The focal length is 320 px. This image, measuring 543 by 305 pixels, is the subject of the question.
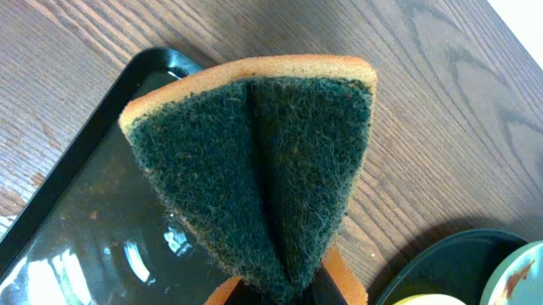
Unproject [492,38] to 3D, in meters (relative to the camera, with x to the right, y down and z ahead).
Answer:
(0.284, -0.147, 0.396)

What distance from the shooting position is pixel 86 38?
0.258 m

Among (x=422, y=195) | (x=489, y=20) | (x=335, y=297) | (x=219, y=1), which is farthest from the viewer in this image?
(x=489, y=20)

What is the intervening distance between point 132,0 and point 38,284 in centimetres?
23.2

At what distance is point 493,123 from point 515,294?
0.214 metres

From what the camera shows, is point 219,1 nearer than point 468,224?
Yes

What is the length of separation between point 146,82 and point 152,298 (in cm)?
17.7

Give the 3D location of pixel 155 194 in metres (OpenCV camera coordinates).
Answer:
(-0.096, 0.035, 0.270)

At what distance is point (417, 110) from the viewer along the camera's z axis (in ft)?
1.173

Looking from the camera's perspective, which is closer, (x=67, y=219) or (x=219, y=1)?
(x=67, y=219)

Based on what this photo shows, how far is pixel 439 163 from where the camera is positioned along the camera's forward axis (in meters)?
0.367

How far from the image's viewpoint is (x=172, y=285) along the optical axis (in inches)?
10.73

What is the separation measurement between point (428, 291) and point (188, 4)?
385 mm

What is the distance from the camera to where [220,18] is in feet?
0.954

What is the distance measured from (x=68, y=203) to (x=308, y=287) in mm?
241

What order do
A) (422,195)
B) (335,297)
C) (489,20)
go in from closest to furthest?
(335,297) → (422,195) → (489,20)

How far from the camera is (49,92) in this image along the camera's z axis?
25.0 cm

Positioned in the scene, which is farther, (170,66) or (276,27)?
(276,27)

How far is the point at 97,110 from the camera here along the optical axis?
0.741ft

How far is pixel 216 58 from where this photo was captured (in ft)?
0.948

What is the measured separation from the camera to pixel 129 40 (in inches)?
10.53

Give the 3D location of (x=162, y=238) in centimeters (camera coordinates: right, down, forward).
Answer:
(-9.0, 7.1, 27.0)

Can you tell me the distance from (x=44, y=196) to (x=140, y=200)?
64mm
